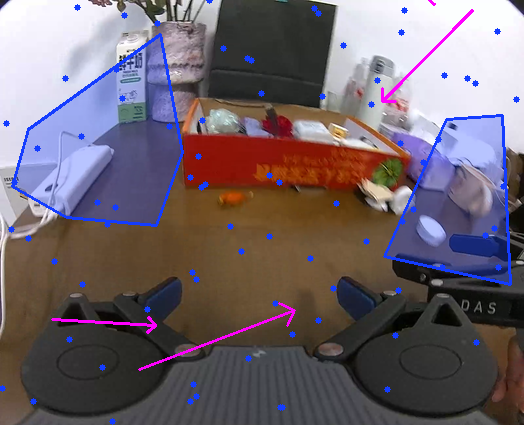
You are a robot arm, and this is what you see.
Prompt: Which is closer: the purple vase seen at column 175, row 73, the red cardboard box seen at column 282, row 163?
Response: red cardboard box

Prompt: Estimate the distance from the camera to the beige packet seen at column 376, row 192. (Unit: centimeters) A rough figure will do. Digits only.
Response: 31

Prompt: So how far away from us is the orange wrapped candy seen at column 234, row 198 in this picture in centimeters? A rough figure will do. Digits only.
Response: 28

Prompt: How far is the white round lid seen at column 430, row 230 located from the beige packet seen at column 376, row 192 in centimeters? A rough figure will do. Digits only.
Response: 9

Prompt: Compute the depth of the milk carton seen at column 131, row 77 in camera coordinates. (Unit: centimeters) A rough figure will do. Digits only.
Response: 44

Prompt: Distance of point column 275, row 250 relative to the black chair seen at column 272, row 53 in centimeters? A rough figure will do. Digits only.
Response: 44

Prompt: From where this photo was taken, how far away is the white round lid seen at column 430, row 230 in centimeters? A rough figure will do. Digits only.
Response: 27

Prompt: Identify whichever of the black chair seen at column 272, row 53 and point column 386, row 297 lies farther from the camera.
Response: black chair seen at column 272, row 53

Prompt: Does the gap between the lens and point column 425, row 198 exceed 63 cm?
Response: No

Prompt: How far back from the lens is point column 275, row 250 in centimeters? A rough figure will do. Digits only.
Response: 23

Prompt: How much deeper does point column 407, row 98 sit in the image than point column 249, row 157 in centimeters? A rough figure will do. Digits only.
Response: 28

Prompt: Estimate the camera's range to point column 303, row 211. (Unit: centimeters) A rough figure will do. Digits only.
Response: 29

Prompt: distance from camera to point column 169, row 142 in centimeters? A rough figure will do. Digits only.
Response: 42

